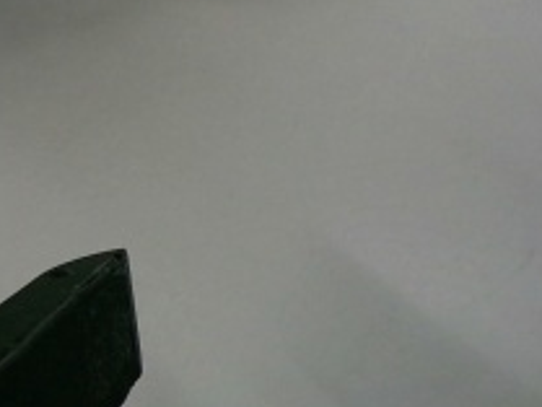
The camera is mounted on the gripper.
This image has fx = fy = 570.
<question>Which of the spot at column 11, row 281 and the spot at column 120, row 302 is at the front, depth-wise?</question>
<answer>The spot at column 120, row 302.</answer>
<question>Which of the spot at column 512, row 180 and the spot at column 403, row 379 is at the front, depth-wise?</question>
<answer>The spot at column 403, row 379.</answer>
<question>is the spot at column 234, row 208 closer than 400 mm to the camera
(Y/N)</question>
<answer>Y.</answer>
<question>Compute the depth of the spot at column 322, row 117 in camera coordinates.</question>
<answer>179 mm.</answer>
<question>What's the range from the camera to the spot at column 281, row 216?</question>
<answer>161 mm.</answer>
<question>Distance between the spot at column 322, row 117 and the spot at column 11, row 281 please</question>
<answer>106 mm.</answer>
